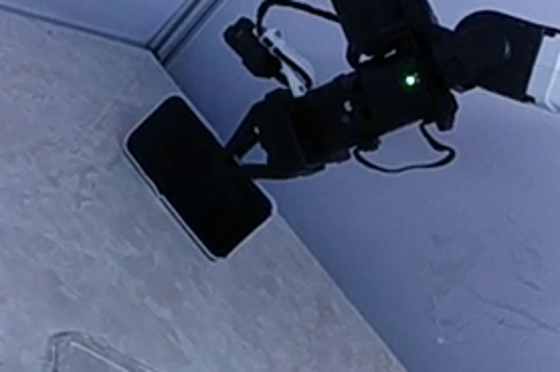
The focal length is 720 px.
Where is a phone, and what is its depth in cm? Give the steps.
Position in the image: (178, 154)
Edges: (146, 119), (248, 237)
Apparent size = sqrt((248 - 146)^2 + (237 - 119)^2) = 156 px
True size: about 14.3 cm
Distance from the camera = focal length * true size / apparent size = 720 * 14.3 / 156 = 66.0 cm
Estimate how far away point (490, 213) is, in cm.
80.2
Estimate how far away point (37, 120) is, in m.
0.569
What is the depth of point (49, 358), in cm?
38.9
